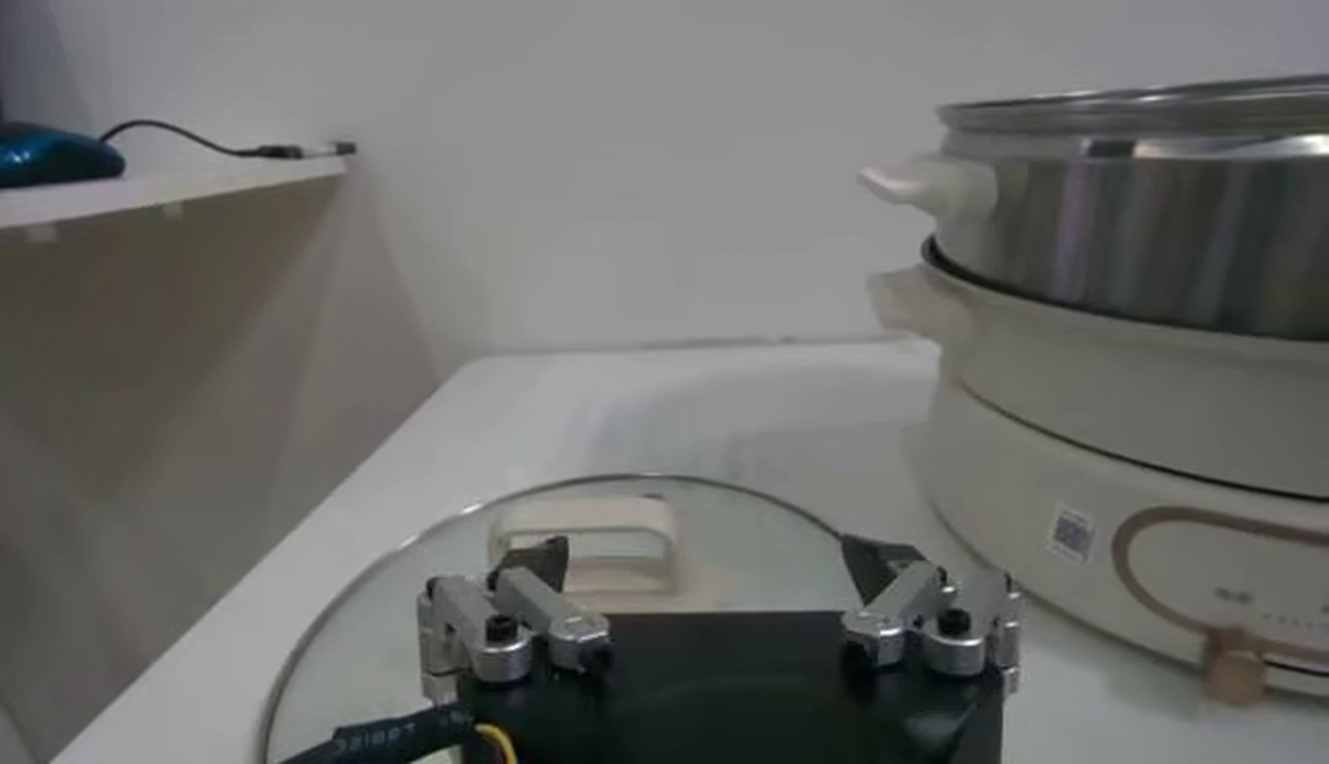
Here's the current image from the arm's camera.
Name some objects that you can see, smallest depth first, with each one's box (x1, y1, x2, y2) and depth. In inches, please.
- glass pot lid: [939, 75, 1329, 135], 7.9 in
- stainless steel steamer pot: [862, 75, 1329, 343], 8.5 in
- white electric cooker: [862, 77, 1329, 702], 9.5 in
- glass pot lid: [257, 475, 860, 762], 13.0 in
- white wall shelf: [0, 158, 347, 241], 14.5 in

